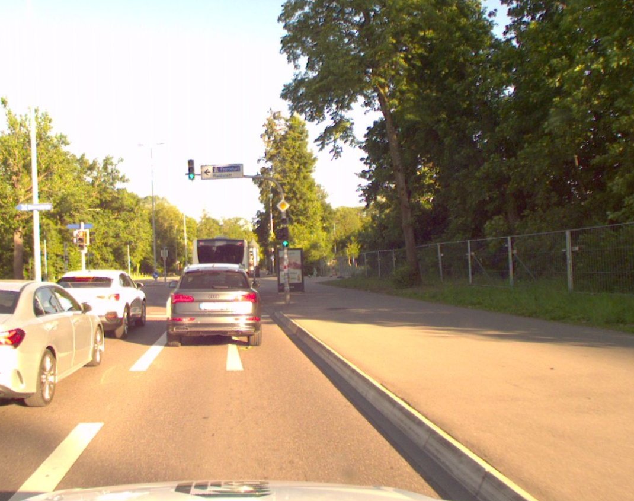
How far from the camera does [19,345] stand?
18.1 ft

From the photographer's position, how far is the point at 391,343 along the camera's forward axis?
33.0ft

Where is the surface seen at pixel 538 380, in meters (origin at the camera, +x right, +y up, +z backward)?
(2.34, -1.41, -6.80)

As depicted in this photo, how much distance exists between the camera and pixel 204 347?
10.9m

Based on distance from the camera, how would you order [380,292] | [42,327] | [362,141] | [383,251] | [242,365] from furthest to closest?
[383,251] → [362,141] → [380,292] → [242,365] → [42,327]

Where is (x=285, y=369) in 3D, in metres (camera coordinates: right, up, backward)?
(-0.53, -1.77, -8.66)

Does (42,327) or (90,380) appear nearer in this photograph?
(42,327)

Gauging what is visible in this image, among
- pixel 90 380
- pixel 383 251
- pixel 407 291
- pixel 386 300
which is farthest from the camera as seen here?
pixel 383 251

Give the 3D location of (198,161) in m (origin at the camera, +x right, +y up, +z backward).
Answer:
(-4.94, 3.60, -23.11)

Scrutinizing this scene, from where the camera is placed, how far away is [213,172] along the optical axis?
76.4 ft

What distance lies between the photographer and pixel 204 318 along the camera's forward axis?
33.4 ft

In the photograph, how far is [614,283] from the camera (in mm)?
17349

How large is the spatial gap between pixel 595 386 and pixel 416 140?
2609 cm

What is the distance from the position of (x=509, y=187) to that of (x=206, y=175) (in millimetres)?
11592

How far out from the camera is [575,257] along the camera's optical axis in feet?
60.5

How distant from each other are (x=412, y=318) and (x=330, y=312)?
129 inches

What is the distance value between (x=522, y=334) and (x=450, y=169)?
20.7 metres

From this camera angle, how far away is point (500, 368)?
760 cm

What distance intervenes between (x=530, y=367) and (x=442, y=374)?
112 cm

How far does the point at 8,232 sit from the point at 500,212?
52.7 meters

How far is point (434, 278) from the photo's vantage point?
29960 mm

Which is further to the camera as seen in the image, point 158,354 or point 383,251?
point 383,251

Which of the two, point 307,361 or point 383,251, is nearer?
point 307,361
